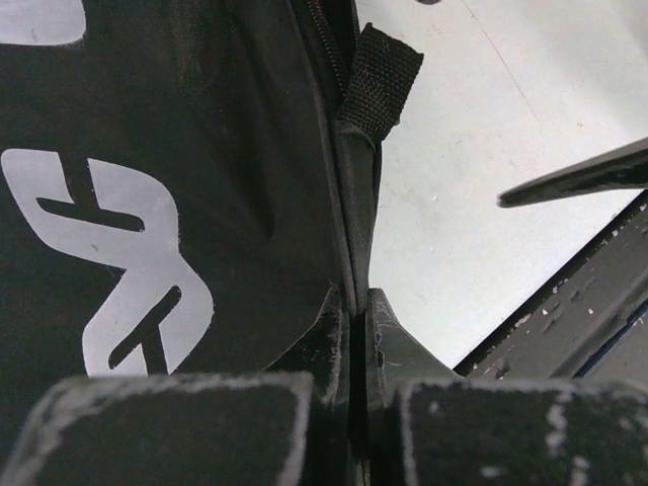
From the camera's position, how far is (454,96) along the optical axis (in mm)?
283

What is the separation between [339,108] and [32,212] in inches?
6.42

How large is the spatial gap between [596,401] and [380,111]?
0.12 m

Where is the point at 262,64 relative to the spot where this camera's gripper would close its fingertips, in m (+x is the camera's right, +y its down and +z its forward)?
(-0.037, -0.088, 0.024)

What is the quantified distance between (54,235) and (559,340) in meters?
0.31

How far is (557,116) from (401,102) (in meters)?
0.22

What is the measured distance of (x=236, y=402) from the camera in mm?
34

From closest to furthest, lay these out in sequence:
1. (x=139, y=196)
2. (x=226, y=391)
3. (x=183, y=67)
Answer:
(x=226, y=391) → (x=183, y=67) → (x=139, y=196)

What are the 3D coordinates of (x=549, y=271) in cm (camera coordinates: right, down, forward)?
(15.8, 2.0, 29.0)

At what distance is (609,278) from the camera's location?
0.29 m

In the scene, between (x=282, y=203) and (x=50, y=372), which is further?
(x=50, y=372)

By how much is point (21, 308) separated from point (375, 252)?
7.23 inches

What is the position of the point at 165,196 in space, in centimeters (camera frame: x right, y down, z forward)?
(-7.4, -2.2, 21.3)

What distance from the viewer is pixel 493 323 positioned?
11.07 inches

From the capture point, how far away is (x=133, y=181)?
0.699 ft

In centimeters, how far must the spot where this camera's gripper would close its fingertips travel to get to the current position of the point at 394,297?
12.7

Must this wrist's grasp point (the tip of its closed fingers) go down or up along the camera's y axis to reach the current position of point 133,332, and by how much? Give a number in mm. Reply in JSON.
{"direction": "down", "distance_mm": 26}

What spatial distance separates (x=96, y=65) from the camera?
195mm

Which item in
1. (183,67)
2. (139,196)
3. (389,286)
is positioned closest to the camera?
(183,67)

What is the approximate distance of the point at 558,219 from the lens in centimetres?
29.3

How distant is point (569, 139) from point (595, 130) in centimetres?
2.5

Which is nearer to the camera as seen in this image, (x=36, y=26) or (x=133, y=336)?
(x=36, y=26)

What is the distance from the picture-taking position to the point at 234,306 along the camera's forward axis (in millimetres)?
221

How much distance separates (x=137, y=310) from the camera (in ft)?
0.73

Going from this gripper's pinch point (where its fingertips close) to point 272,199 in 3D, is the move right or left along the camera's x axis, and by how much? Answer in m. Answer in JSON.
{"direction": "left", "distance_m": 0.035}

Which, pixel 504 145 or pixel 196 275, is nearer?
pixel 196 275

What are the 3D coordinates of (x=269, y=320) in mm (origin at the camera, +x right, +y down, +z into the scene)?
(-26, 38, 220)
